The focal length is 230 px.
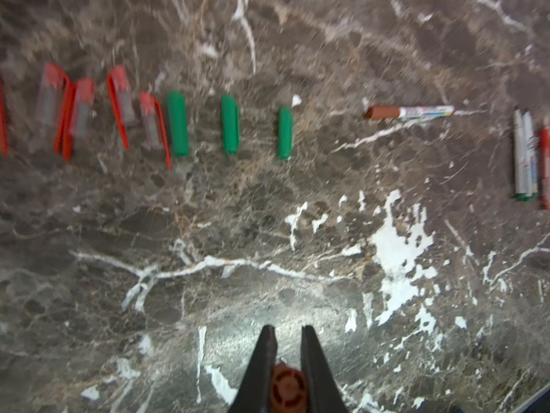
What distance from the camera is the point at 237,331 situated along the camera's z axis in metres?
0.198

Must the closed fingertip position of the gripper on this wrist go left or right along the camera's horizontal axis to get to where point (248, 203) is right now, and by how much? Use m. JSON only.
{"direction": "left", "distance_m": 0.027}

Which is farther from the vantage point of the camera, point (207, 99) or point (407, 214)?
point (407, 214)

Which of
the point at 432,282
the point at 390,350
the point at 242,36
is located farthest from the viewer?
the point at 432,282

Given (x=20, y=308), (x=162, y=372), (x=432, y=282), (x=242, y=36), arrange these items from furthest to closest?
(x=432, y=282) > (x=242, y=36) > (x=162, y=372) > (x=20, y=308)

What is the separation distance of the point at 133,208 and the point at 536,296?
591mm

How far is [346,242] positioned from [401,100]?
172mm

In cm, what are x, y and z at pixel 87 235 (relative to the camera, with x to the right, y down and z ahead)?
(-12.7, 1.9, 16.4)

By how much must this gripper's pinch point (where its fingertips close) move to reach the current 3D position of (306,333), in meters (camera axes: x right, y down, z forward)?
(0.008, -0.006, -0.008)

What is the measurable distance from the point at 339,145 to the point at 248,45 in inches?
4.71

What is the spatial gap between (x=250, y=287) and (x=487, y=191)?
36.4 cm

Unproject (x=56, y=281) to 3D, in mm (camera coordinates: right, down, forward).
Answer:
(-142, 45, 158)

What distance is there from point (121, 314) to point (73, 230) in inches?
2.47

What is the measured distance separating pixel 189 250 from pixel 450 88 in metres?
0.367

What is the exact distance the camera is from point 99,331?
0.544ft

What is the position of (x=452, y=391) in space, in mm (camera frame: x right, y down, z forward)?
(234, 226, 291)

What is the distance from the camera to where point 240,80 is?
0.658 feet

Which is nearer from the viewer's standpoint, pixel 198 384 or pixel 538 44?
pixel 198 384

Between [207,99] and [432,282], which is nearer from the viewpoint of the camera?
[207,99]

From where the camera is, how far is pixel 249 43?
20.4cm

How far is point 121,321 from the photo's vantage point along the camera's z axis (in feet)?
0.558

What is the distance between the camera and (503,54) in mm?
340

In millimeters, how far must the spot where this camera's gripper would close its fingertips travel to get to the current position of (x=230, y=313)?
115

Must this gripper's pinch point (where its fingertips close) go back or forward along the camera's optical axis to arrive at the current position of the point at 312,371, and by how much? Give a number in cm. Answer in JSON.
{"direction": "back", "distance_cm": 2.7}

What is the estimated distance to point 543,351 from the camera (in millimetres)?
373

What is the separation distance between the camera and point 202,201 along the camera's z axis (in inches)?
7.45

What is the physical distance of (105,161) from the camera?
0.551 ft
